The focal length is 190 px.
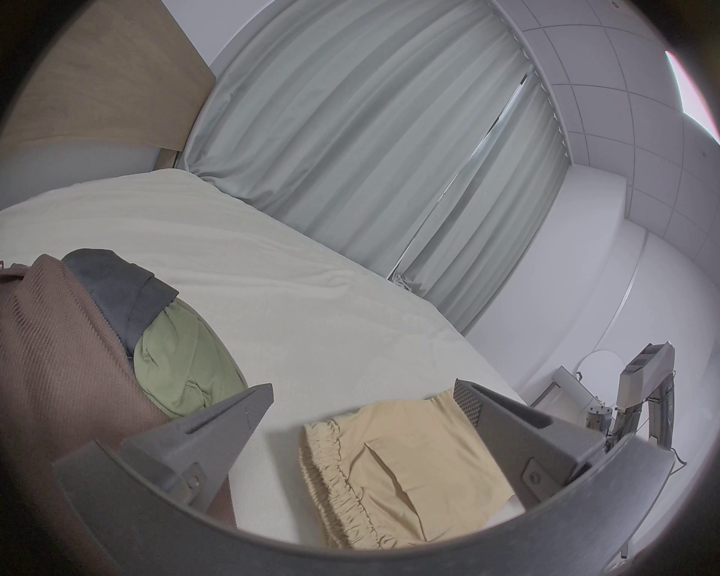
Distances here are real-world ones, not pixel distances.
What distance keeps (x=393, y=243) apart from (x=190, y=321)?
122.2cm

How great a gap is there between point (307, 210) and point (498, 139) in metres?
1.509

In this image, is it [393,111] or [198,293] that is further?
[393,111]

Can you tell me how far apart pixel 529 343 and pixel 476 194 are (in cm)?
152.1

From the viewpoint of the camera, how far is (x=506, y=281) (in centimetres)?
182.2

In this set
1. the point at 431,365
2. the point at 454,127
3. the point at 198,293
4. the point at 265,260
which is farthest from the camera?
the point at 454,127

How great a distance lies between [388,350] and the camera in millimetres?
452

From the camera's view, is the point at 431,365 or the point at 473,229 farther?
the point at 473,229

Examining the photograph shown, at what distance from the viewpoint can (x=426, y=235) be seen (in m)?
1.307

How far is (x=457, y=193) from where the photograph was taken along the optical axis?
3.885 ft

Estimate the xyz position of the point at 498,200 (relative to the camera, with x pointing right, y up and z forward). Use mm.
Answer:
(1137, 719, 1309)

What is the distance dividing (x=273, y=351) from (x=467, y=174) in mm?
1517

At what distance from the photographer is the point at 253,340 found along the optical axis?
0.243 m

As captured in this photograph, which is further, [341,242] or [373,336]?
[341,242]

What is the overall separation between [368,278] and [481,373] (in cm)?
72.5

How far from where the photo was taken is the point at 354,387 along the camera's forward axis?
11.16 inches

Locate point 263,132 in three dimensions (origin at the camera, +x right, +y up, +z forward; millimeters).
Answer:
(-460, 740, 714)

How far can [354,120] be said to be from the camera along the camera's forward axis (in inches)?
32.90

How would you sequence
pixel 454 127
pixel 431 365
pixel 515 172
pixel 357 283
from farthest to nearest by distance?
pixel 515 172 > pixel 454 127 > pixel 357 283 > pixel 431 365

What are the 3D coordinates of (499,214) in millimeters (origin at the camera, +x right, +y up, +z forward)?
(1194, 633, 1387)

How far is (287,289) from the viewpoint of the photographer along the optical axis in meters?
0.413

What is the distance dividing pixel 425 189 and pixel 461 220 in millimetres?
387

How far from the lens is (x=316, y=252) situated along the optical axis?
84.5 centimetres
